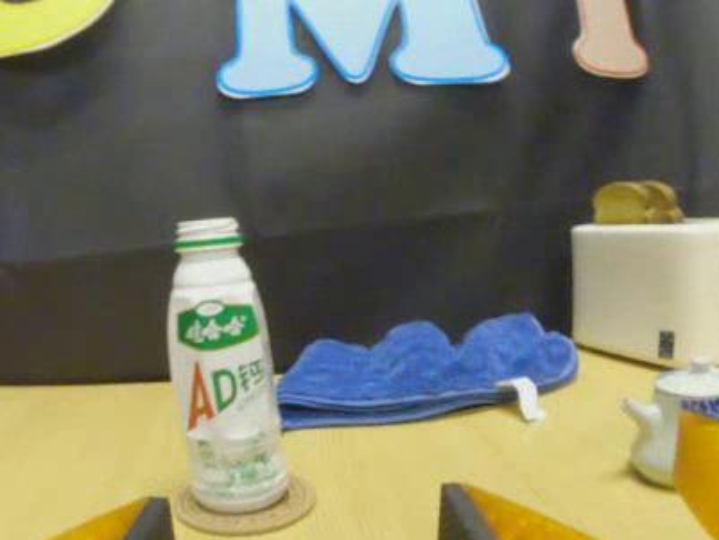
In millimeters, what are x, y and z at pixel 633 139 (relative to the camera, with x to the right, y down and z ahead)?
(395, -205, 732)

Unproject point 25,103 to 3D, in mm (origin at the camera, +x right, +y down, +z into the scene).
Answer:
(-416, -240, 606)

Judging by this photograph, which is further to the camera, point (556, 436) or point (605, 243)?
point (605, 243)

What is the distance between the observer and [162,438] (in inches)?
18.76

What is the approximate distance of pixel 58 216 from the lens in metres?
0.63

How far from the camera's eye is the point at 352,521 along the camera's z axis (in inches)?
12.69

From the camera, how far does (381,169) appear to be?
0.68 meters

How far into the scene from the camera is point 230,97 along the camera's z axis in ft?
2.12

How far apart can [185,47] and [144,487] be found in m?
0.56

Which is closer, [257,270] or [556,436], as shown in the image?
[556,436]

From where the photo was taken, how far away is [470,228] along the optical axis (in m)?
0.70

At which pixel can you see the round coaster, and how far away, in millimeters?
(253, 522), 318 millimeters

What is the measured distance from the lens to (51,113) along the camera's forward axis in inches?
24.14

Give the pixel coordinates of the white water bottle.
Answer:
(228, 370)

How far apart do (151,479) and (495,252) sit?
19.92 inches

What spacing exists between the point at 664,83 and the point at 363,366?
2.119ft

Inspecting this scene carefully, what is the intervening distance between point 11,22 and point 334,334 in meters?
0.63

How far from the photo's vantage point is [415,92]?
678 mm
